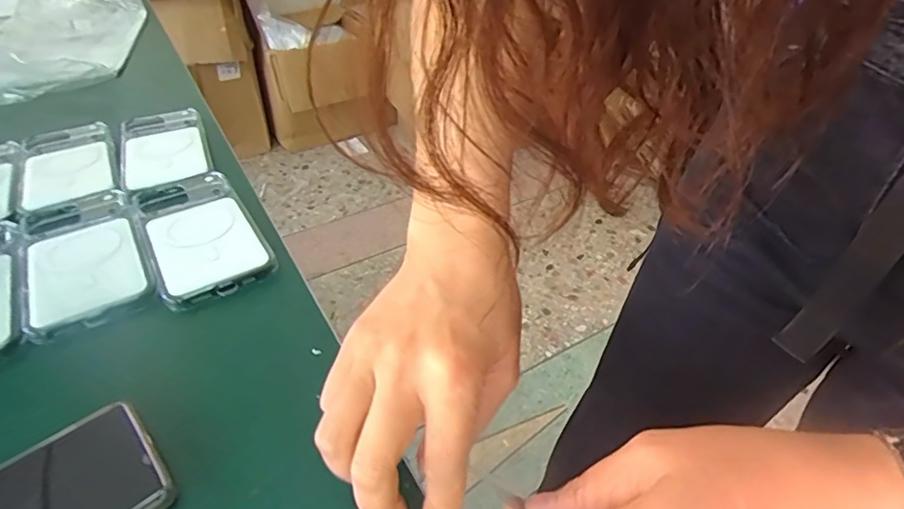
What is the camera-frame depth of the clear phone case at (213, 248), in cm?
41.9
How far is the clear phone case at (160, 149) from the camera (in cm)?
52.4
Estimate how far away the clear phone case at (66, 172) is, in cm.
50.1
